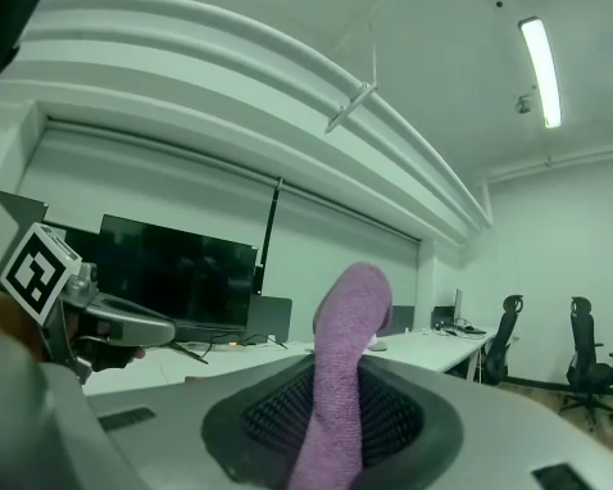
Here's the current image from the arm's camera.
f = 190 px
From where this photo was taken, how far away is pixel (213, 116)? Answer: 1.01 m
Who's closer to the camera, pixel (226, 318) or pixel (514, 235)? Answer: pixel (226, 318)
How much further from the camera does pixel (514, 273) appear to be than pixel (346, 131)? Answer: 0.33 m
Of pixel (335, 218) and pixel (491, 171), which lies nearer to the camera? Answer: pixel (335, 218)
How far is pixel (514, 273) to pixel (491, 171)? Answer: 1.50 m
